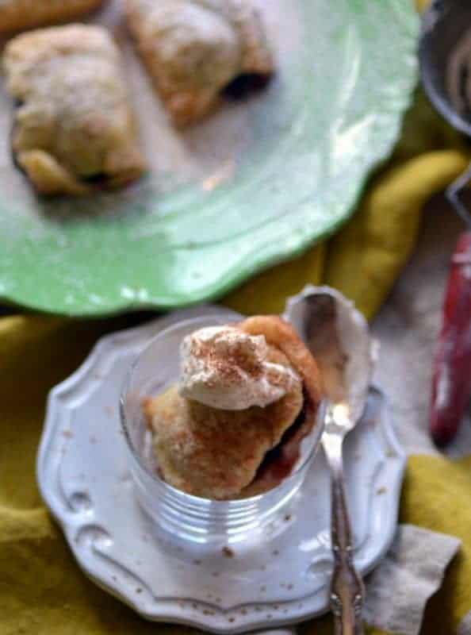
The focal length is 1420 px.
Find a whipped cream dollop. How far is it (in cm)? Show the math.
Location: (231, 369)
Edge pixels: (181, 356), (291, 385)
Size in pixels = √((291 - 181)² + (385 - 356)²) = 114 px
Physical size ≈ 4.5 cm
Distance = focal length · physical size / size in pixels = 1420 · 4.5 / 114 = 56.1 cm
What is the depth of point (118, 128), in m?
0.725
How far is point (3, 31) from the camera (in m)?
0.778
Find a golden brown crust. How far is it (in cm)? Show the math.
Location: (235, 433)
Edge pixels: (169, 482), (313, 360)
Size in pixels = √((313 - 169)² + (482 - 360)²) = 189 px
Physical size ≈ 7.7 cm
Distance = focal length · physical size / size in pixels = 1420 · 7.7 / 189 = 57.9 cm
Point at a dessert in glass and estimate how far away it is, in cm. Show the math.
Location: (221, 424)
Edge pixels: (186, 536), (256, 316)
Size in pixels = √((256 - 186)² + (536 - 316)²) = 231 px
Physical size ≈ 9.5 cm
Distance = focal length · physical size / size in pixels = 1420 · 9.5 / 231 = 58.4 cm
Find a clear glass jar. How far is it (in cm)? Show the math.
Location: (177, 501)
Edge pixels: (139, 356), (240, 539)
Size in pixels = √((240 - 139)² + (539 - 356)²) = 209 px
Physical size ≈ 8.8 cm
Distance = focal length · physical size / size in pixels = 1420 · 8.8 / 209 = 59.8 cm
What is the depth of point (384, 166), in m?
0.735
